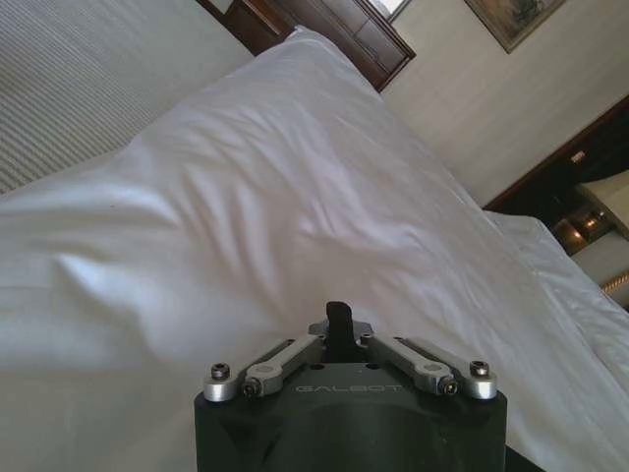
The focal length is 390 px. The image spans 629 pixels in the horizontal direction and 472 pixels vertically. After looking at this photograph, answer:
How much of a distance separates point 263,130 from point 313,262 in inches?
6.18

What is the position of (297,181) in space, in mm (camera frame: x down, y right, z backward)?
(-55, -18, -353)

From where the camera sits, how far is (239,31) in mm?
2603

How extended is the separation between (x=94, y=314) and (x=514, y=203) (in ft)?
12.711

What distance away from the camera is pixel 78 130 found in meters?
0.450

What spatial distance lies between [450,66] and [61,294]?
3.496 metres

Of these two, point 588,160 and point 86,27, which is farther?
point 588,160

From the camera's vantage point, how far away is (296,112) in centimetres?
47.7

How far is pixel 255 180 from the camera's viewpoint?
28.8 centimetres

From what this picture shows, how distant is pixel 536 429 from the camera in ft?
1.268

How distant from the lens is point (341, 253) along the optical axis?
0.331m

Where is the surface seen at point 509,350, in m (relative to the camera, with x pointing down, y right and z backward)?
(0.136, 0.243, -0.487)

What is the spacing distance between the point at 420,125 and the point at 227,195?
11.095 feet

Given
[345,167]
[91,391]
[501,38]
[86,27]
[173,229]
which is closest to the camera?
[91,391]

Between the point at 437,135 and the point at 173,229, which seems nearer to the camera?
the point at 173,229

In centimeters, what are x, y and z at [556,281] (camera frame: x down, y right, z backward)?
(13.0, 79.2, -127.5)

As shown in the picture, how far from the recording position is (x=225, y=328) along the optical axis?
0.182 m

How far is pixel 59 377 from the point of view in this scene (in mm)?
124

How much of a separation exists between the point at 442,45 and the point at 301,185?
3234 mm

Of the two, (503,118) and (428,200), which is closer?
(428,200)

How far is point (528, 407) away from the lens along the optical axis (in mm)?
421

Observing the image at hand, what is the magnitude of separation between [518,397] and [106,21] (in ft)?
2.810

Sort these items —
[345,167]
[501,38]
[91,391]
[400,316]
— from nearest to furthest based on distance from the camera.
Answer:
1. [91,391]
2. [400,316]
3. [345,167]
4. [501,38]
